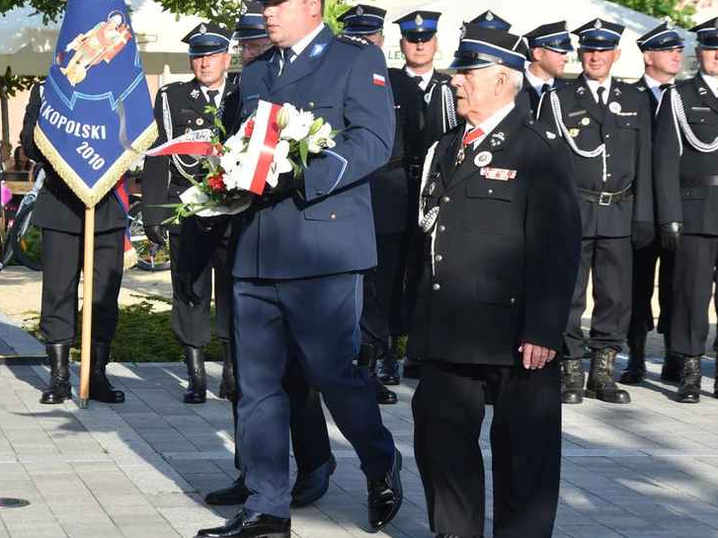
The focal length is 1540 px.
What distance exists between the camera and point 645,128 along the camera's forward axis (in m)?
9.94

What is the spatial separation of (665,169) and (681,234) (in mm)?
482

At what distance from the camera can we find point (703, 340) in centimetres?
1005

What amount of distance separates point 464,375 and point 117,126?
4065mm

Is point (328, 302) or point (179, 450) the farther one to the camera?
point (179, 450)

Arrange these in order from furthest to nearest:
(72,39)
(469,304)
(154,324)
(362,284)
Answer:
(154,324) > (72,39) > (362,284) > (469,304)

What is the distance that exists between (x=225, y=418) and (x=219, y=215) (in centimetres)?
291

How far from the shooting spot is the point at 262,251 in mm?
6115

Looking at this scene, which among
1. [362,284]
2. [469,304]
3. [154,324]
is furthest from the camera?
[154,324]

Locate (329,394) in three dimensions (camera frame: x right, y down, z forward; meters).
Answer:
(-0.12, 0.50, 6.22)

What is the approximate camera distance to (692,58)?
622 inches

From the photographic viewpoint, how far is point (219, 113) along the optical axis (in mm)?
6675

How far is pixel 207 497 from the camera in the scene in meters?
6.81

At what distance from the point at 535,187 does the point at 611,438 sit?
10.6 ft

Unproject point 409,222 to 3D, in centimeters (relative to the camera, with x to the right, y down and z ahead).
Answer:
(33, -30, 1002)

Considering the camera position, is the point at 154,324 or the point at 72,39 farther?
the point at 154,324

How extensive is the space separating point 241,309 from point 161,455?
1.85 m

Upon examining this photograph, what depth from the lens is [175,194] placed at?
9535 mm

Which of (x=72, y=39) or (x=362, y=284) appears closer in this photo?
(x=362, y=284)

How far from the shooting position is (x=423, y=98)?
9.92 meters

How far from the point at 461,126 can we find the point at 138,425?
3317mm

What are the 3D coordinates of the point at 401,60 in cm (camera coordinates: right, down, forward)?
(45, -221, 1632)

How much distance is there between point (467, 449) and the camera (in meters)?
5.92
